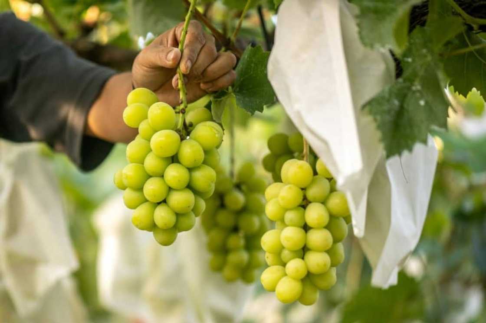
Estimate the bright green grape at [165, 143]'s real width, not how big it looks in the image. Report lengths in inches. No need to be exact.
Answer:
1 in
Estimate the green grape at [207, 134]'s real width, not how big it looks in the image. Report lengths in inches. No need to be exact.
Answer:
1 in
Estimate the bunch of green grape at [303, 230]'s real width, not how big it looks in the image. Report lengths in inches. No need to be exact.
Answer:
3 in
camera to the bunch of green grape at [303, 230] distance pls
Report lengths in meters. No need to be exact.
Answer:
0.87 m
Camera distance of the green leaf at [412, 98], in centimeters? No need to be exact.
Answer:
80 cm
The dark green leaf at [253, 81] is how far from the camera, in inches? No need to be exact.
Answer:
37 in
